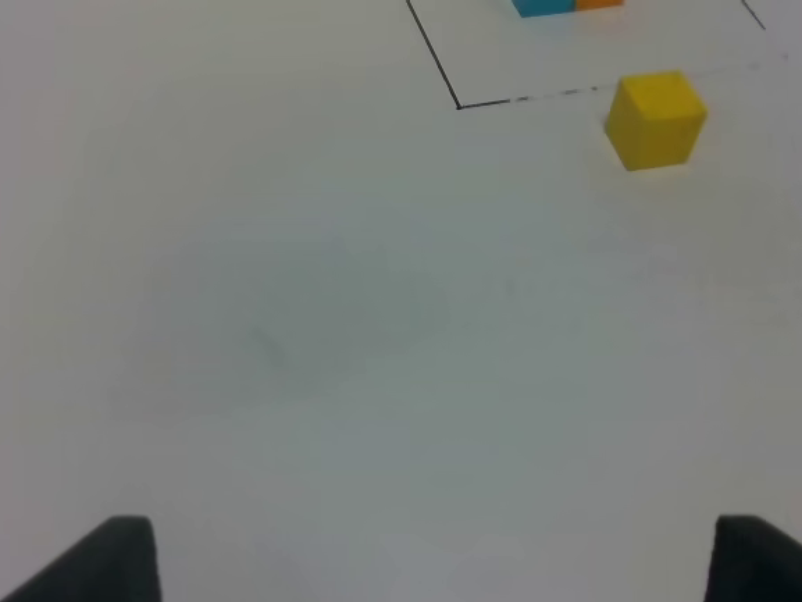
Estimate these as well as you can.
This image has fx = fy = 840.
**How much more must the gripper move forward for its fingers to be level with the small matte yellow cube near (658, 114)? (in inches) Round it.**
15 inches

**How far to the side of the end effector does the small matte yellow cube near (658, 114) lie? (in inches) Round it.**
5 inches right

